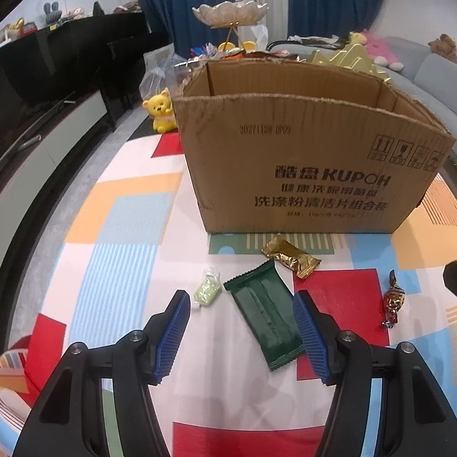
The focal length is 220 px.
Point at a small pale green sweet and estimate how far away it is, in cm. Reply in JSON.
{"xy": [207, 292], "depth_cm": 19.1}
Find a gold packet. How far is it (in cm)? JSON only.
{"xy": [291, 257], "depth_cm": 20.5}
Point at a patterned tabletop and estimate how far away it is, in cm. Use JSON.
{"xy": [132, 225], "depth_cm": 25.3}
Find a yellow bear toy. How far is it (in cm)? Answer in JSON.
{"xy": [161, 109], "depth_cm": 34.5}
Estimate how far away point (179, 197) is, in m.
0.275
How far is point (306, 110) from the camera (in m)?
0.111
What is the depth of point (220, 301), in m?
0.195
